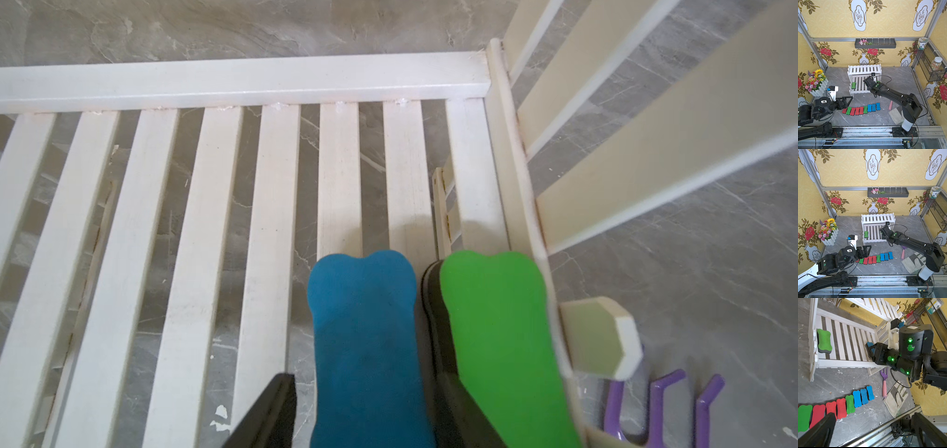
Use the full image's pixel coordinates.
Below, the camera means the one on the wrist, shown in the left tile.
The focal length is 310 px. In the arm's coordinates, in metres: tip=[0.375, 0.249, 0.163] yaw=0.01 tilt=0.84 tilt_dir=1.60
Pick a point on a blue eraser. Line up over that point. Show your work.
Blue eraser: at (363, 340)
Going straight down, the gripper lands at: (362, 388)
Error right in the picture ≈ 0.000 m
Error up in the picture ≈ 0.013 m
Picture right, in the arm's axes = (cos(yaw), sin(yaw)) = (cos(0.01), sin(0.01)) = (1.000, 0.010)
Picture up, in the arm's axes = (-sin(yaw), cos(yaw)) = (-0.010, 1.000)
Move = error right * picture right + error up * picture up = 0.000 * (1.000, 0.010) + 0.013 * (-0.010, 1.000) = (0.000, 0.013) m
Target = tip + move = (0.375, 0.249) + (0.000, 0.013) = (0.375, 0.262) m
Length of the move = sqrt(0.000^2 + 0.013^2) = 0.013 m
Lined up before moving (within 0.02 m)? 0.013 < 0.02, so yes
